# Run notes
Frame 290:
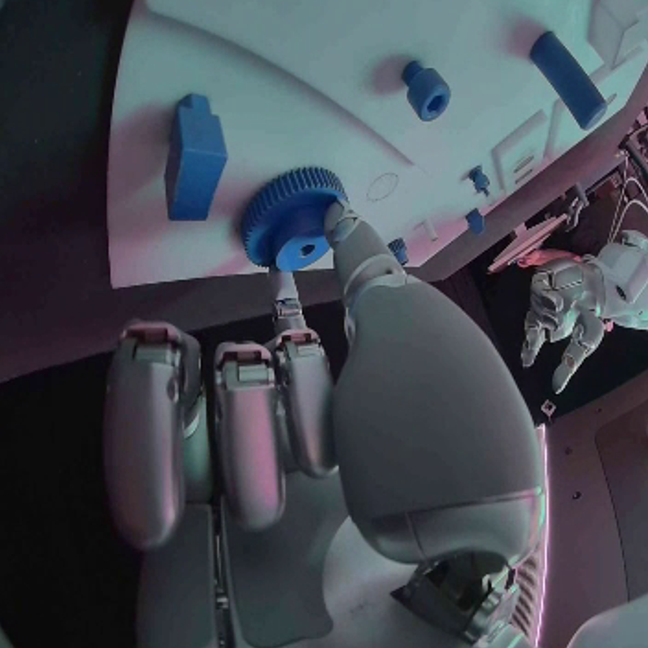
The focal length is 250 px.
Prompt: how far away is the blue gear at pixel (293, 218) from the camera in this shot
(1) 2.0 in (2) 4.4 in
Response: 2

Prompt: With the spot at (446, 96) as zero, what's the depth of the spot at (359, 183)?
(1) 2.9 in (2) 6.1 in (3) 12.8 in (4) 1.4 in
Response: 1

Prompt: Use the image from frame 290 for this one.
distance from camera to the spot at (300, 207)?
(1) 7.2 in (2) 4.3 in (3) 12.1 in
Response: 2

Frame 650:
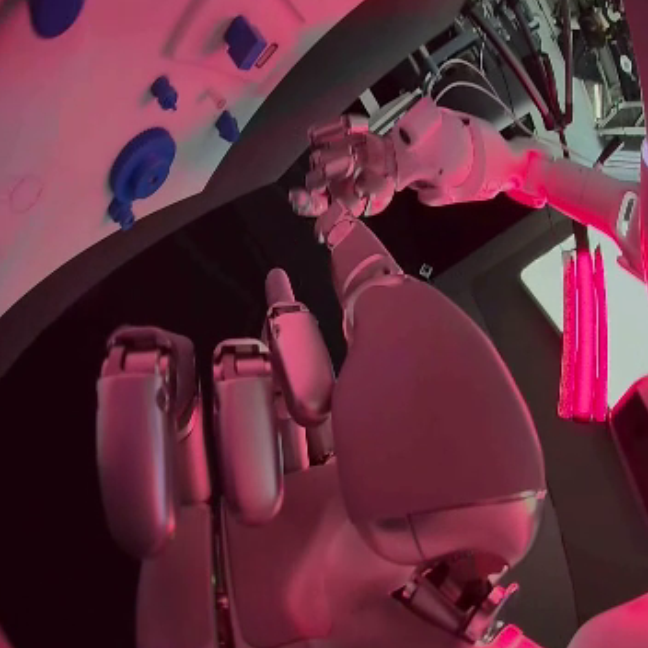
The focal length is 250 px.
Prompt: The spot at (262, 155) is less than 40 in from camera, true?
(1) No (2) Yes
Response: 2

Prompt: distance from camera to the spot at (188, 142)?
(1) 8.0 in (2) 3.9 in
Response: 1

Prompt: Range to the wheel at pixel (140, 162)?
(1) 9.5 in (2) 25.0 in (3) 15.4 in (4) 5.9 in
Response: 4

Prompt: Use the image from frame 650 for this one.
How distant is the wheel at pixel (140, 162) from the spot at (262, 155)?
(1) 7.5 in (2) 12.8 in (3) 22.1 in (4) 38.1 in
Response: 2

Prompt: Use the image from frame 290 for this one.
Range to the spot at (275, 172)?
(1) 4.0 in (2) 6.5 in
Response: 1

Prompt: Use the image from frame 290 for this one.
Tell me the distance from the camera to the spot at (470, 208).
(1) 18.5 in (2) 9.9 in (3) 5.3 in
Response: 2

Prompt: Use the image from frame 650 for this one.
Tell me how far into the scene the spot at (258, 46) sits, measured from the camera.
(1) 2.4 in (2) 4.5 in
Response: 2

